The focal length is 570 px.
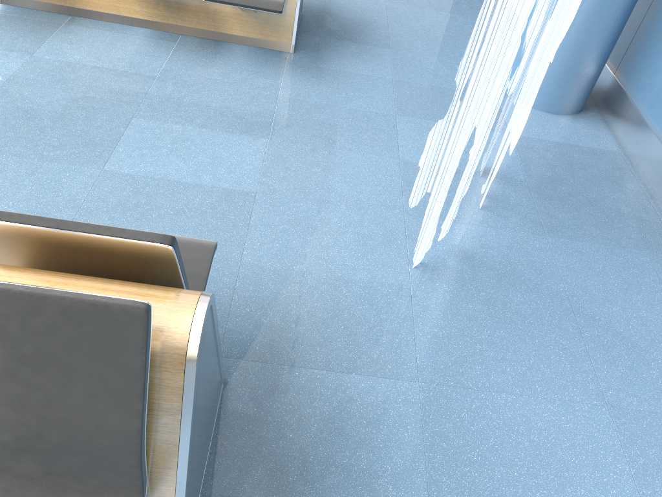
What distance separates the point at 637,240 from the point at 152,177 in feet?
8.19

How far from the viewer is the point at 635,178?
3.47 metres

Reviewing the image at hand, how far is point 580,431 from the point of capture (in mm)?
2081

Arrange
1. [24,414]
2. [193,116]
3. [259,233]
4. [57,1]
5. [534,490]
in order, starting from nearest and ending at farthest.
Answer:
[24,414] → [534,490] → [259,233] → [193,116] → [57,1]

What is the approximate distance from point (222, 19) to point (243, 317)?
99.0 inches

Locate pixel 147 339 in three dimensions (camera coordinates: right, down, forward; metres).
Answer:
(-0.35, 0.17, 1.08)

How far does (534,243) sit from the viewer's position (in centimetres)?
285

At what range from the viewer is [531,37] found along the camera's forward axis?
2087 mm

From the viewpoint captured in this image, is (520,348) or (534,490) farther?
(520,348)

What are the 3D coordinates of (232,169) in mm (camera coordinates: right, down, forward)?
(-499, -401, 2903)

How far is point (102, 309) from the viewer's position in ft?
3.45

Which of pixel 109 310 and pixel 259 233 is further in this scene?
pixel 259 233

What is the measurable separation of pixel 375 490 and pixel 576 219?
6.37ft

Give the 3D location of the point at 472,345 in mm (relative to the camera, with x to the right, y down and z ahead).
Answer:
(568, 390, 2297)

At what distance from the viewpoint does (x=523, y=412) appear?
2.10m

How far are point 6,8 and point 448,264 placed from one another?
11.1 ft

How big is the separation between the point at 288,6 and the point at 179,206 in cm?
195

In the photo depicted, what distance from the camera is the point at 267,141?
3.14 metres

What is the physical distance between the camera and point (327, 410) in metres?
1.98

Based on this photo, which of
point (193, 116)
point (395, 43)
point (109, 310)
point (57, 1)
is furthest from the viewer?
point (395, 43)

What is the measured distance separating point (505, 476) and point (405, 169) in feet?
5.67

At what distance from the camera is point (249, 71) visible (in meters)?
3.69

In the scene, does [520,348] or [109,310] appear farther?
[520,348]
